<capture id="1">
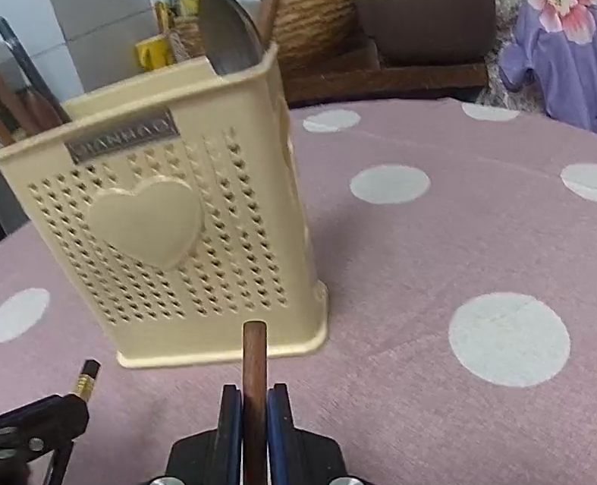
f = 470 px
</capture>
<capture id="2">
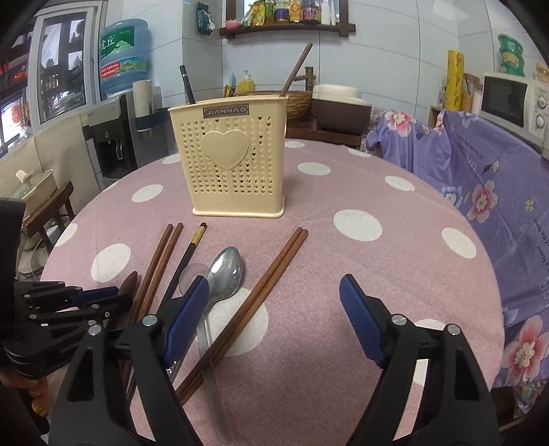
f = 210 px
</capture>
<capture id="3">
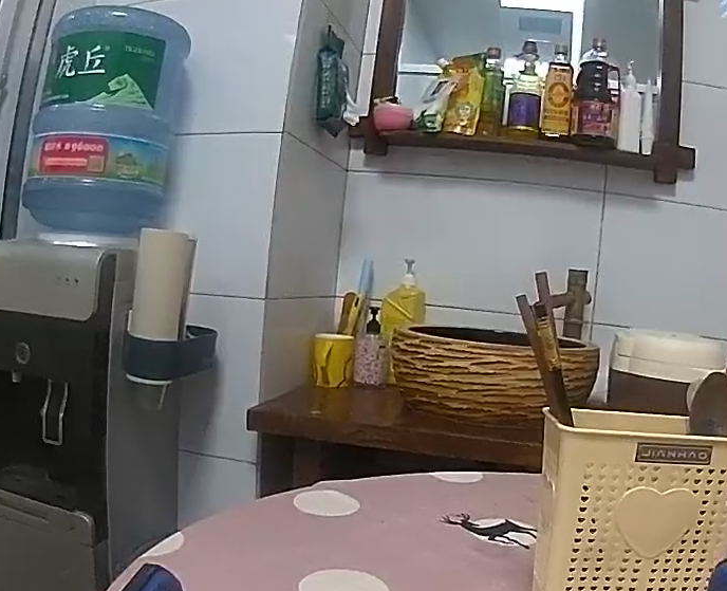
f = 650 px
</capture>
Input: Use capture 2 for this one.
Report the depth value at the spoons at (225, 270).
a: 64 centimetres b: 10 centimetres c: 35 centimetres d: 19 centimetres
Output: d
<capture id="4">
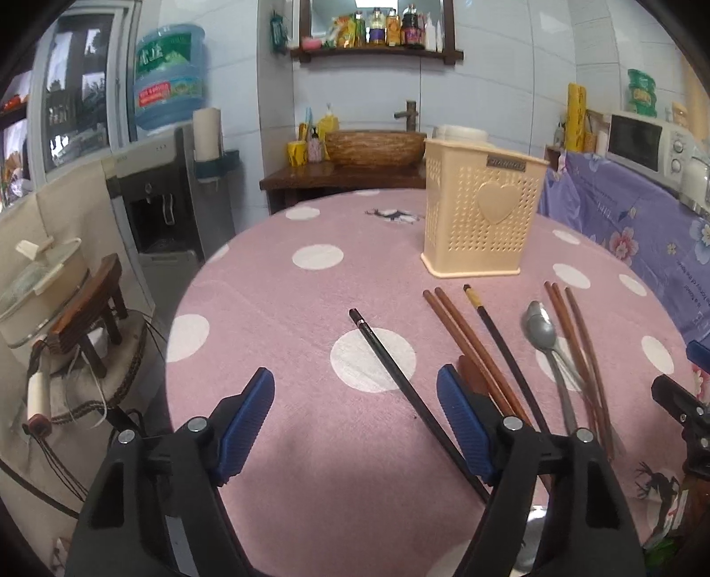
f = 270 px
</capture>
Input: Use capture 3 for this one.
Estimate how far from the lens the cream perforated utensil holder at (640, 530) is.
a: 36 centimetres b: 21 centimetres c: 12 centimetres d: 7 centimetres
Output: a
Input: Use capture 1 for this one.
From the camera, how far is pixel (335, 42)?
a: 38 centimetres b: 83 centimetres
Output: b
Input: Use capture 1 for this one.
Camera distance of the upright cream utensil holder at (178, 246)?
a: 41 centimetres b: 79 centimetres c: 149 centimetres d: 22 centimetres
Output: d
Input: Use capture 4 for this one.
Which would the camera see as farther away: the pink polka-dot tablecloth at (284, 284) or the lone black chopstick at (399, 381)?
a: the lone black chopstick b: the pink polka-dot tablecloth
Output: b
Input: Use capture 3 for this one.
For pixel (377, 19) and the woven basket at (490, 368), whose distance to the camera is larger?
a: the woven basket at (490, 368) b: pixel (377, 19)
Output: b
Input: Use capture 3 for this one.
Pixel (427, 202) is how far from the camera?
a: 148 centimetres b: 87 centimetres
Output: a
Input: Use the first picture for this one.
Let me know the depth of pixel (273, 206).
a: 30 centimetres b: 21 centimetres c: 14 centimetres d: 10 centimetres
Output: b
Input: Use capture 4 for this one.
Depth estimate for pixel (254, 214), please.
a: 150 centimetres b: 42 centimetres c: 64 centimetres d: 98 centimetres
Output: d
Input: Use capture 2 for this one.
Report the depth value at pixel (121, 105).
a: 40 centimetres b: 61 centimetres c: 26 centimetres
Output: b
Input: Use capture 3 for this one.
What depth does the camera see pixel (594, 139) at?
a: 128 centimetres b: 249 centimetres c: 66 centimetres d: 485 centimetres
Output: a
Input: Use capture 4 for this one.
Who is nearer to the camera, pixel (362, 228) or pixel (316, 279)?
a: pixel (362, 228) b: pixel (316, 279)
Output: b
